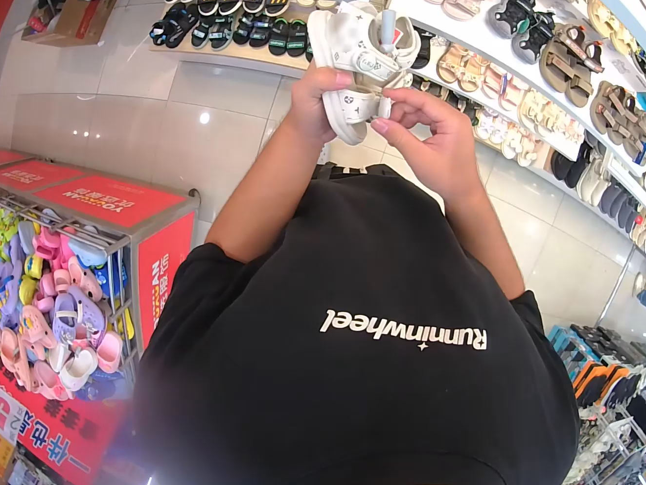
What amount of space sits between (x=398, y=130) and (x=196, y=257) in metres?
0.276

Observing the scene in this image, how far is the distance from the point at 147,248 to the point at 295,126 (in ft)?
2.936

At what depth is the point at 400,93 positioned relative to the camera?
0.260 metres

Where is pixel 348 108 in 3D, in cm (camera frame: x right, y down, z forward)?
(2.3, -13.0, 27.2)

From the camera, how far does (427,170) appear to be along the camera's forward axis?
0.901ft

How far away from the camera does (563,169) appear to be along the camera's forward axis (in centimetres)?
106.8

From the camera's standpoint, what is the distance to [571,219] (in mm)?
1507

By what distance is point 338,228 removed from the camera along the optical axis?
0.969 feet

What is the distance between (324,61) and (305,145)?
100 millimetres

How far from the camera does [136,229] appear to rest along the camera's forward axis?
0.873m

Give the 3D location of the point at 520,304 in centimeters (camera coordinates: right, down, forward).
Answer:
(27.0, 8.4, 34.4)

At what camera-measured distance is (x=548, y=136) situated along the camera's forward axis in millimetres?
877

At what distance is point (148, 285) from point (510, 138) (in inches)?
67.19

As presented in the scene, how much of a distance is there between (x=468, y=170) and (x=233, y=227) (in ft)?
0.878

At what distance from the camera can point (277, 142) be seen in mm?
320

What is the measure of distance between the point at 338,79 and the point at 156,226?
0.969 meters

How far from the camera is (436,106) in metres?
0.245

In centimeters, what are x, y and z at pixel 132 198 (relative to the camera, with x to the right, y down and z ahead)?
(-85.6, -20.4, 113.7)
